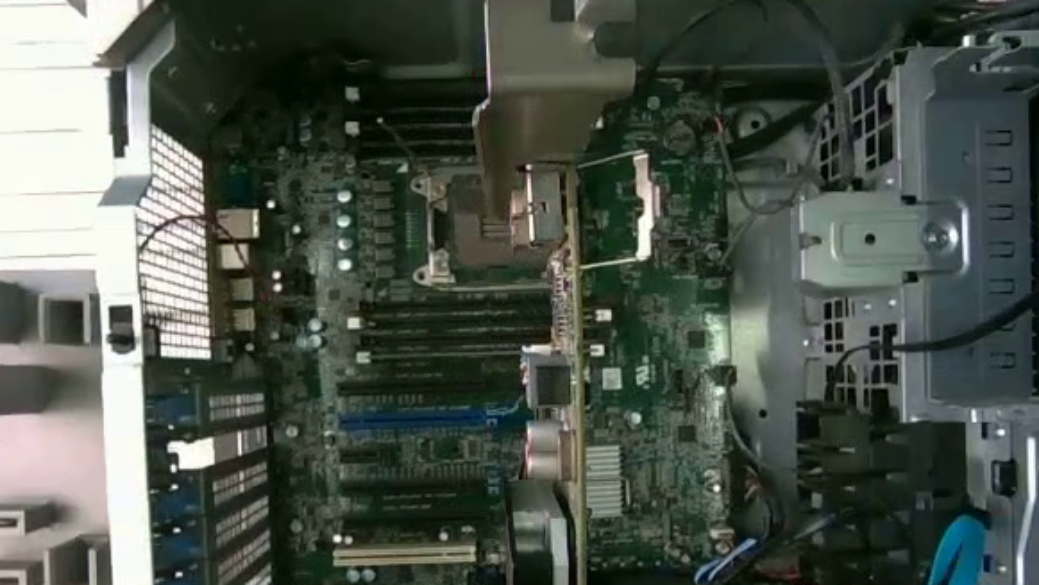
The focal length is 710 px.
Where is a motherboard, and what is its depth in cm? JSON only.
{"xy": [394, 312], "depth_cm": 43.1}
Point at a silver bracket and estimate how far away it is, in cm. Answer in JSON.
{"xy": [864, 240], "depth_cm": 35.8}
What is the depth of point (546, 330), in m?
0.43
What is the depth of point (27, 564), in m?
0.43
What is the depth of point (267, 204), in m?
0.42
